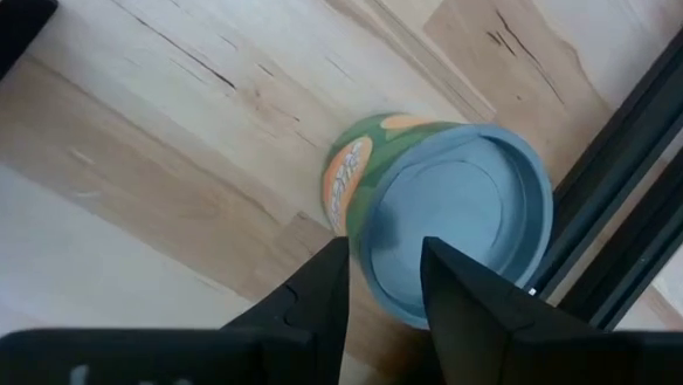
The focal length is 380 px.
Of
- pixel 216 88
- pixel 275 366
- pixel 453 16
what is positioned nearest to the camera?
pixel 275 366

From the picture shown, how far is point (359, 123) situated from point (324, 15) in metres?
0.043

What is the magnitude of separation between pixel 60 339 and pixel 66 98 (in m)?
0.119

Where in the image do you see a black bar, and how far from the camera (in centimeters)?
(639, 152), 19.3 centimeters

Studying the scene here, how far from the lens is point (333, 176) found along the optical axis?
0.466 ft

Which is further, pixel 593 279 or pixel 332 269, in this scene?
pixel 593 279

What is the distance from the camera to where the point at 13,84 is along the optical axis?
0.121m

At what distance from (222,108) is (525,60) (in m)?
0.138

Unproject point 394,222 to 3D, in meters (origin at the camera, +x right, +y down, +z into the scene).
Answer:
(0.016, 0.009, 0.117)

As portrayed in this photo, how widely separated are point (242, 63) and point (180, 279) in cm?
8.5

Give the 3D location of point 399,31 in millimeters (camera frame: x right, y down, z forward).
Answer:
(24, -66, 155)

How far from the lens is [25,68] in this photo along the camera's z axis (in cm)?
12.1

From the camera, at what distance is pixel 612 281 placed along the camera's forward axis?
0.215 meters

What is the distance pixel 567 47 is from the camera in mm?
181

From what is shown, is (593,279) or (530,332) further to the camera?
(593,279)

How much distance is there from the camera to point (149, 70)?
130mm

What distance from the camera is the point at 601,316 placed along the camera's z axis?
218mm

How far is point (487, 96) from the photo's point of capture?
174 mm
